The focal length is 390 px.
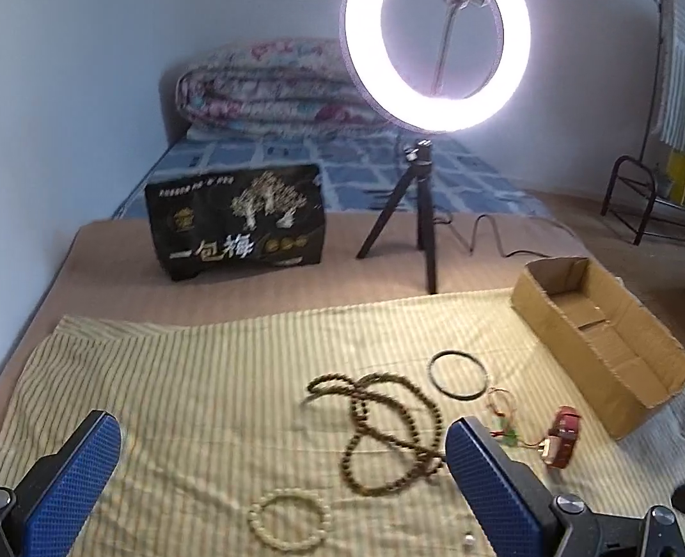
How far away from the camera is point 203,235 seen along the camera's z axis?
0.48 meters

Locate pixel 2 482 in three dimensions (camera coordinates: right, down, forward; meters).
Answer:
(-0.305, 0.187, 0.223)

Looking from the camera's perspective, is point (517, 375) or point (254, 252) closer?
point (517, 375)

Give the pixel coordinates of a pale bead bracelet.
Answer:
(290, 522)

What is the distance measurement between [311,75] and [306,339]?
3.128 feet

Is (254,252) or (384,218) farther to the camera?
(384,218)

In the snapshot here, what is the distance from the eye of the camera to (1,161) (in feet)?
1.12

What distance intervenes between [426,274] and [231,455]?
35.7cm

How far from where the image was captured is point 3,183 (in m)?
0.35

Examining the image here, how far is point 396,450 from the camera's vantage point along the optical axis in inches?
12.91

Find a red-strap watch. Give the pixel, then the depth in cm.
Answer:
[562, 446], 29.2 cm

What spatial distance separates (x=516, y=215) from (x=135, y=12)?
1045 millimetres

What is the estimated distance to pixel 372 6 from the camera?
0.34 m

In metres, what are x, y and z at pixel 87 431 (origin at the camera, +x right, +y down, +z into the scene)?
(-0.065, 0.040, 0.081)

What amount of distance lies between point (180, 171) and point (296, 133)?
16.61 inches

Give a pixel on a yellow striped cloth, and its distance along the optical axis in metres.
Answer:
[181,413], 0.333 metres

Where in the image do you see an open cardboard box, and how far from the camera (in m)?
(604, 342), 0.466 m

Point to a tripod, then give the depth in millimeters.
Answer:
[423, 187], 511 millimeters

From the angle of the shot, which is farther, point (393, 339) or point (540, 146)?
point (540, 146)

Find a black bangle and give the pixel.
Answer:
(458, 373)

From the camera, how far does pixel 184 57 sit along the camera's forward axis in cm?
124.1

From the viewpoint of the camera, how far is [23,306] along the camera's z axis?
1.329ft

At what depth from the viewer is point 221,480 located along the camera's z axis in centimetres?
28.5
